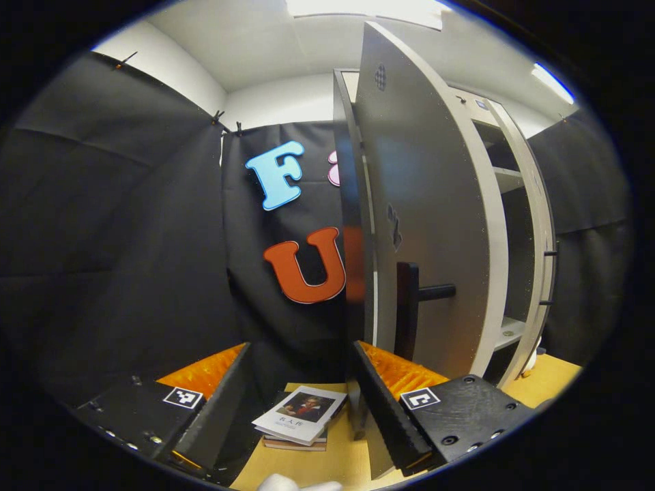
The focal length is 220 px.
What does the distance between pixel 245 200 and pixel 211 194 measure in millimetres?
154

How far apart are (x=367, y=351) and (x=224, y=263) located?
0.79 meters

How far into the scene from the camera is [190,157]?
2.021 feet

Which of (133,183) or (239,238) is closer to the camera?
(133,183)

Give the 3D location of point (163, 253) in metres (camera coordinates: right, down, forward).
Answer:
(-0.468, 0.023, 0.507)

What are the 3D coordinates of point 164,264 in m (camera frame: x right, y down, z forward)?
(-0.465, 0.060, 0.507)

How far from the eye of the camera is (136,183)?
40.8 centimetres

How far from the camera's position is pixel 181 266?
0.57 m

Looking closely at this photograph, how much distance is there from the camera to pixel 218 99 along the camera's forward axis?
1.16 meters

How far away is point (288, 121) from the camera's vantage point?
35.68 inches

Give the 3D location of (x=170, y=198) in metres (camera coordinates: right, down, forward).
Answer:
(-0.476, -0.168, 0.540)

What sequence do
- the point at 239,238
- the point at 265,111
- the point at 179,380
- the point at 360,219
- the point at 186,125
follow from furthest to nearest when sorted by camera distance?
the point at 265,111, the point at 239,238, the point at 186,125, the point at 360,219, the point at 179,380

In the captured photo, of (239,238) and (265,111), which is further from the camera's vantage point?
(265,111)

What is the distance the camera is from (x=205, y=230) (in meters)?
0.70

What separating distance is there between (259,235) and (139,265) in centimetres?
50.7

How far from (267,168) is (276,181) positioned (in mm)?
81

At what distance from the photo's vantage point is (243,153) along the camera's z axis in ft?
2.83

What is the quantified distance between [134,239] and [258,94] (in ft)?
5.05

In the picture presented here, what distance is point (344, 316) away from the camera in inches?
34.63

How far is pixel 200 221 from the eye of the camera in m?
0.67

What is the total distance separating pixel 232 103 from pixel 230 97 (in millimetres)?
115

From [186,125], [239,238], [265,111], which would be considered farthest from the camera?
[265,111]

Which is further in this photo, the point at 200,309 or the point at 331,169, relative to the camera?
the point at 331,169
